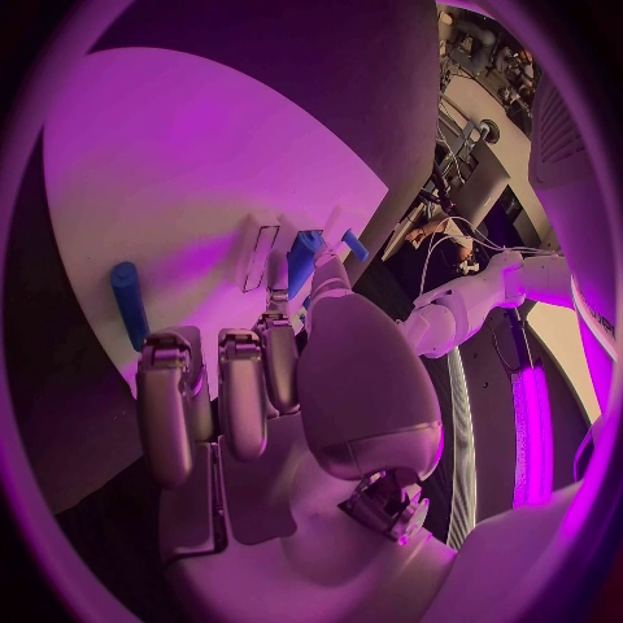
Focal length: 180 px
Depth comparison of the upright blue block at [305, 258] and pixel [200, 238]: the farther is the upright blue block at [305, 258].
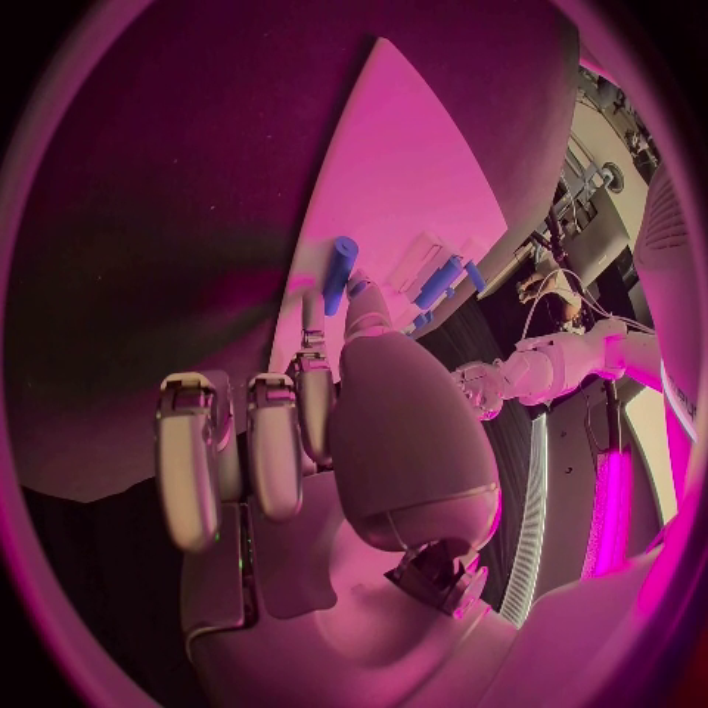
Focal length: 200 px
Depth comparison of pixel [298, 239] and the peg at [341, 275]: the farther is the peg at [341, 275].
